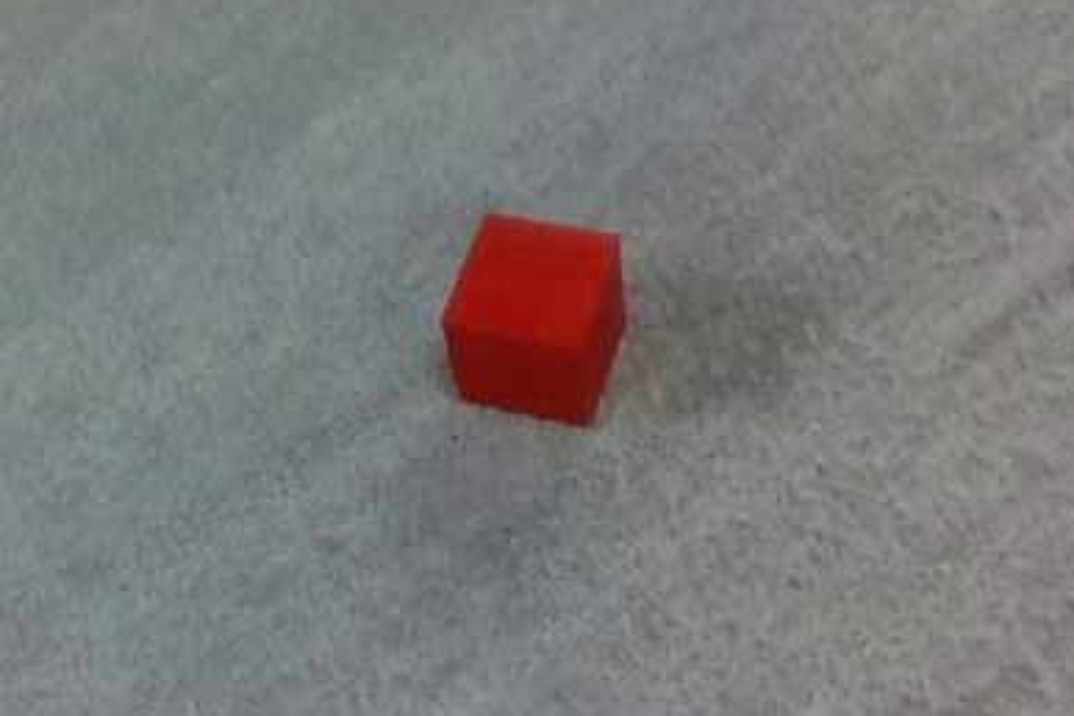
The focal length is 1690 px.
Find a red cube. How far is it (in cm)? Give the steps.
Position in the image: (534, 317)
Edges: (515, 412), (552, 224)
Span in pixels = sqrt((552 - 515)^2 + (412 - 224)^2) = 192 px
Real span ≈ 5.3 cm
Distance from the camera = focal length * real span / span in pixels = 1690 * 5.3 / 192 = 46.7 cm
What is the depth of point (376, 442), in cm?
47.5
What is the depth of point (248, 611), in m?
0.453
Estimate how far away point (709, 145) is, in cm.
51.1
